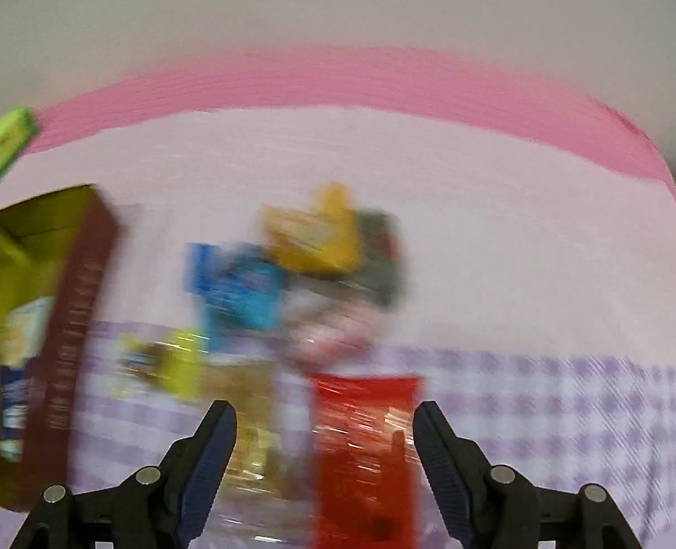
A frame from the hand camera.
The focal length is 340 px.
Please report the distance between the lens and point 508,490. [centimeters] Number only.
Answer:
6.1
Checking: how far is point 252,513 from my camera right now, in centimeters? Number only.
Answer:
14.8
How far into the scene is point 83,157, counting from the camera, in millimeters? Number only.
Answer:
307
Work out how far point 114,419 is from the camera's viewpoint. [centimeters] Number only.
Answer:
16.9
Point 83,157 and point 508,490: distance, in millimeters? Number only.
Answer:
461
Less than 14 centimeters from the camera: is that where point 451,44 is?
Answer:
nope
